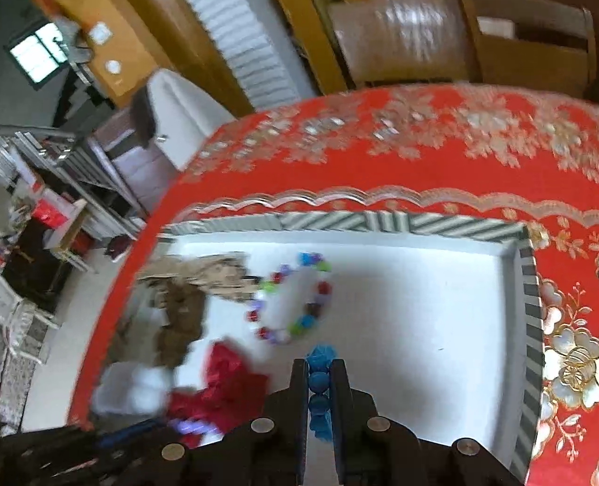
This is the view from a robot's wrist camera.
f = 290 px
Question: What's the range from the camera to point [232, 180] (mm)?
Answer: 368 millimeters.

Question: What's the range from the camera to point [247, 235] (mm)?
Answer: 260 millimeters.

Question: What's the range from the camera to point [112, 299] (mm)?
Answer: 336 millimeters.

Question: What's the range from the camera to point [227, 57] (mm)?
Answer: 834 millimeters.

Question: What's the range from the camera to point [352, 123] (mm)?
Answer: 347 millimeters.

